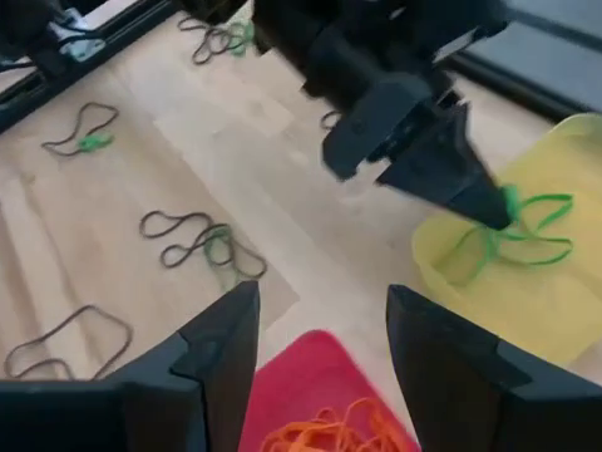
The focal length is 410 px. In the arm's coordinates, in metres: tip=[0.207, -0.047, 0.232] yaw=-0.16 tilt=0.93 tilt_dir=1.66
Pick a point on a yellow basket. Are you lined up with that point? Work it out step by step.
Yellow basket: pixel (552, 308)
Going straight down, the gripper lands at: (399, 407)
Gap right in the image ≈ 0.125 m
Gap up in the image ≈ 0.069 m
Image right, in the arm's axes = (cos(yaw), sin(yaw)) = (cos(-0.16), sin(-0.16)) = (0.987, -0.159)
Image up, in the arm's axes = (-sin(yaw), cos(yaw)) = (0.159, 0.987)
Move = gap right × image right + gap up × image up = 0.125 × (0.987, -0.159) + 0.069 × (0.159, 0.987) = (0.134, 0.048) m
Goal = tip + move = (0.207, -0.047) + (0.134, 0.048) = (0.341, 0.001) m
Length of the move = √(0.134² + 0.048²) = 0.142 m
Lined up (within 0.02 m)? 0.142 ≥ 0.02, so no
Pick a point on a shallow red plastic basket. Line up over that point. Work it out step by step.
Shallow red plastic basket: pixel (309, 381)
Going straight down, the gripper lands at: (399, 407)
Gap right in the image ≈ -0.066 m
Gap up in the image ≈ 0.020 m
Image right, in the arm's axes = (cos(yaw), sin(yaw)) = (cos(-0.16), sin(-0.16)) = (0.987, -0.159)
Image up, in the arm's axes = (-sin(yaw), cos(yaw)) = (0.159, 0.987)
Move = gap right × image right + gap up × image up = -0.066 × (0.987, -0.159) + 0.020 × (0.159, 0.987) = (-0.062, 0.030) m
Goal = tip + move = (0.207, -0.047) + (-0.062, 0.030) = (0.145, -0.017) m
Length of the move = √((-0.062)² + 0.030²) = 0.069 m
Lined up to begin with (within 0.02 m)? 0.069 ≥ 0.02, so no
